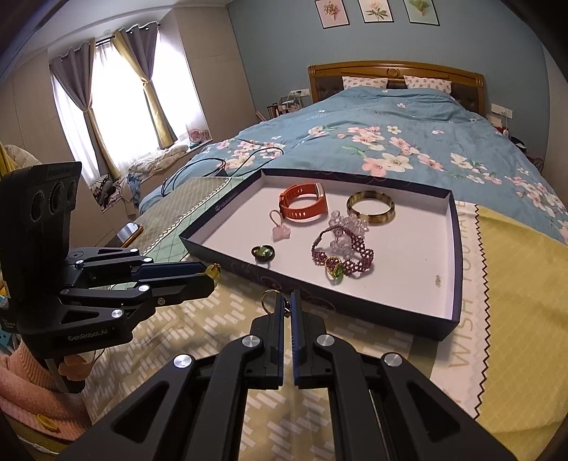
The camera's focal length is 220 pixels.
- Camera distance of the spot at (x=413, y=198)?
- 0.244 m
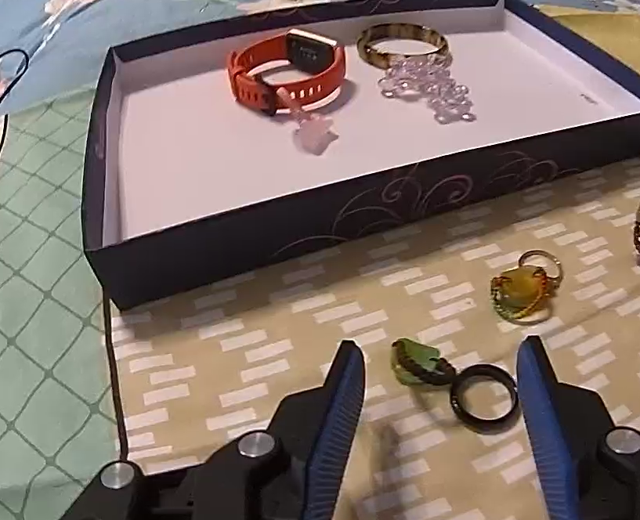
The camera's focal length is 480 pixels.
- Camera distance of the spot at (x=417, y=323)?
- 0.165 m
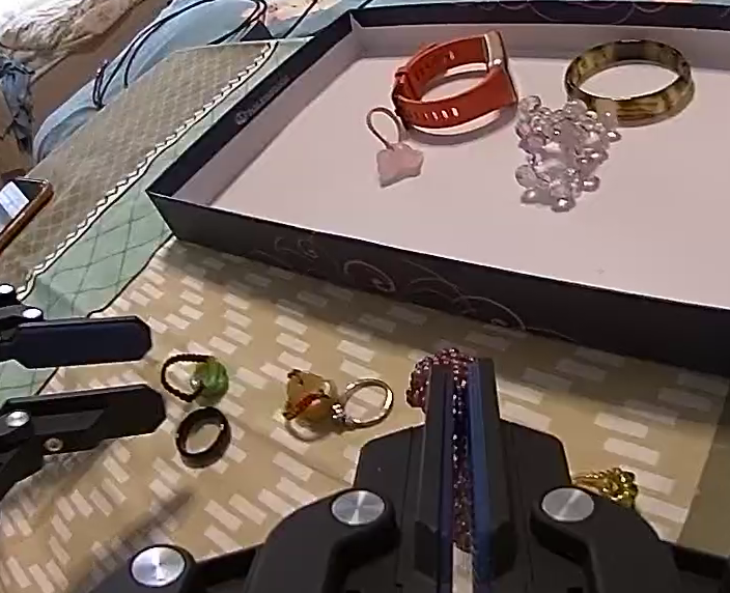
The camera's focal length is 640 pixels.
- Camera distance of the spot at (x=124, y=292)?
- 0.313 m
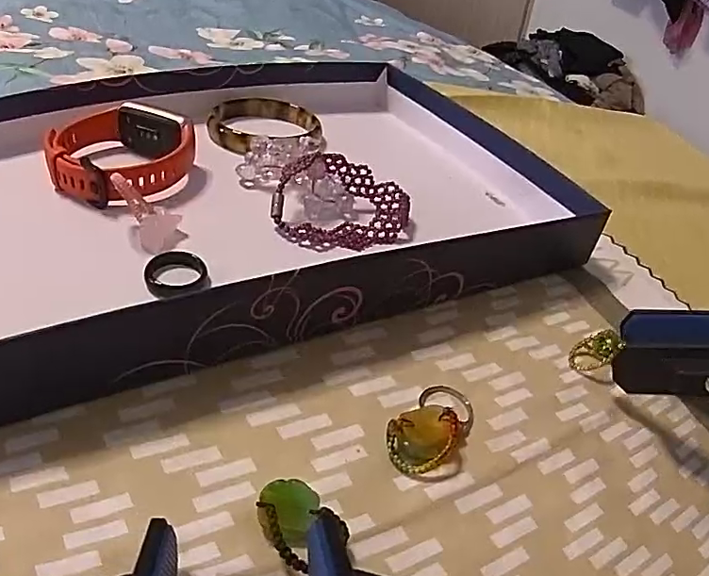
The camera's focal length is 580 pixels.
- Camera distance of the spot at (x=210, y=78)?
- 0.309 m
